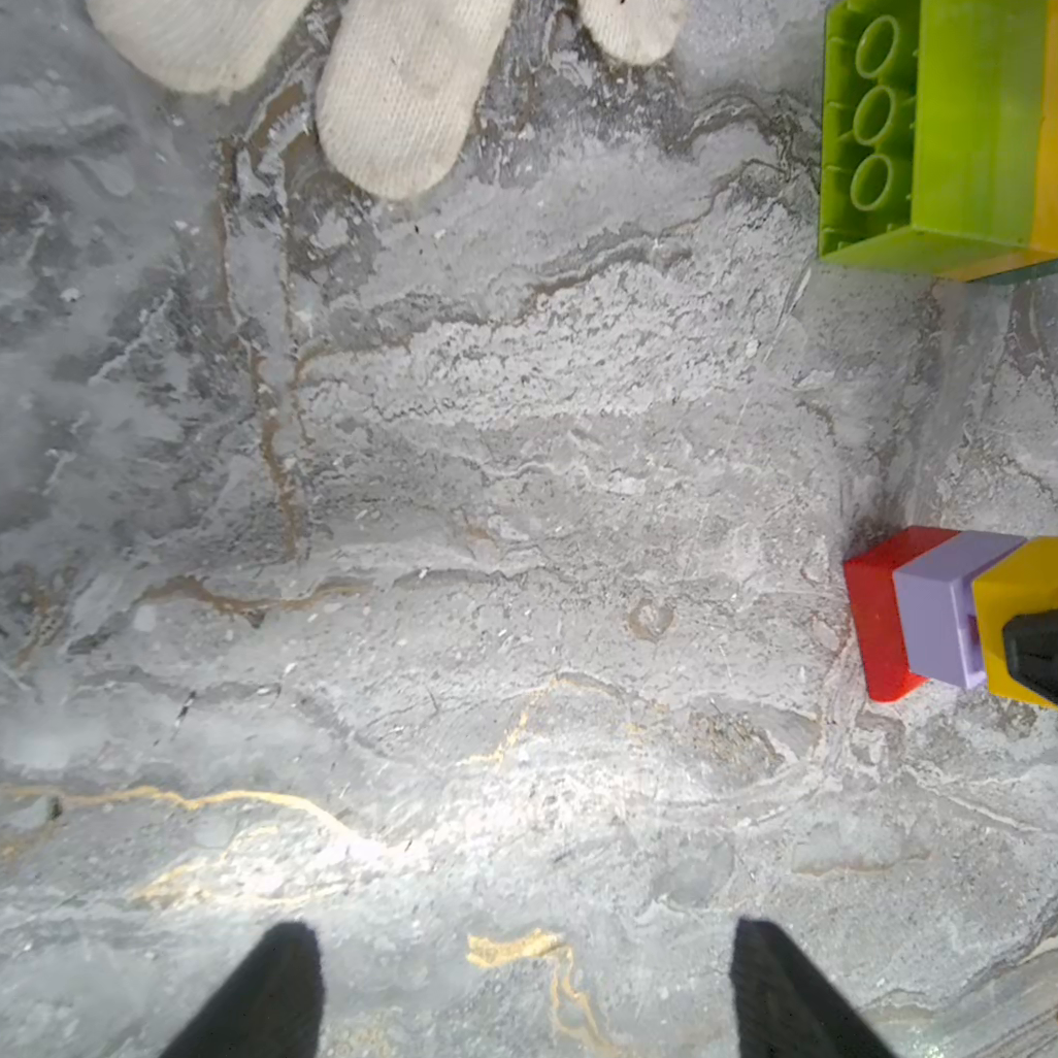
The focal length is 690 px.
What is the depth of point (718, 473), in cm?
19.7
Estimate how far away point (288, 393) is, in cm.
14.9
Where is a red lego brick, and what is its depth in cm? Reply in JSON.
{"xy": [871, 572], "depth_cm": 21.4}
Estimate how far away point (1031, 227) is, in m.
0.197
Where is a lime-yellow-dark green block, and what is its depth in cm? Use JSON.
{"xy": [933, 53], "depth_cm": 17.6}
